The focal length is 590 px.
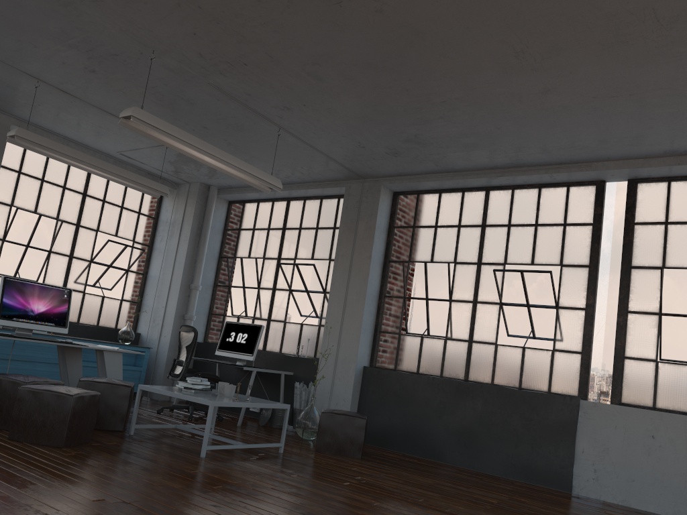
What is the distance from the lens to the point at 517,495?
5.15 meters

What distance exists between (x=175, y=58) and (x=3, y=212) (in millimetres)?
3872

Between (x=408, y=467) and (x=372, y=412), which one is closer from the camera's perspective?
(x=408, y=467)

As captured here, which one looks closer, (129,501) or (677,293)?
(129,501)

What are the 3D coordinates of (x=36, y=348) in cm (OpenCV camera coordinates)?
(-370, 90, 718)

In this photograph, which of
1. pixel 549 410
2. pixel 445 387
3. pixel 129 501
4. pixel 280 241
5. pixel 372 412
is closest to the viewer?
pixel 129 501

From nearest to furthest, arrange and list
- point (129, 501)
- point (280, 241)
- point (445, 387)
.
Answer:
point (129, 501), point (445, 387), point (280, 241)

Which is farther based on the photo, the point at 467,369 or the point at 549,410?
the point at 467,369

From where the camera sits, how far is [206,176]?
8.59 m

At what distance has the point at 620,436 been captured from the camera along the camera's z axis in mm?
5543

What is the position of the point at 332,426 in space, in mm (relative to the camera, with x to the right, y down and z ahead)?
(-110, 1518, 5933)

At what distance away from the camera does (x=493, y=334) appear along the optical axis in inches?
260

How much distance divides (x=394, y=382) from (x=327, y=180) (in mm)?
2817

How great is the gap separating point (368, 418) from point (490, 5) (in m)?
4.80

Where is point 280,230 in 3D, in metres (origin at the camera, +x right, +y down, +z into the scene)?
(-0.92, -0.64, 8.75)

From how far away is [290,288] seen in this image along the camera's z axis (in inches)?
330

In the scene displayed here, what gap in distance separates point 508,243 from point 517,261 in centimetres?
24

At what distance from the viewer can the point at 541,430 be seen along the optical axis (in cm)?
594

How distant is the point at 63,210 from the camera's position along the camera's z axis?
8.15 meters

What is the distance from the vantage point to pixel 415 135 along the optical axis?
6.02 meters

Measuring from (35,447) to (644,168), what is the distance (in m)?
5.78

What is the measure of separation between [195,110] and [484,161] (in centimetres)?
312

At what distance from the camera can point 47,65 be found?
564 cm
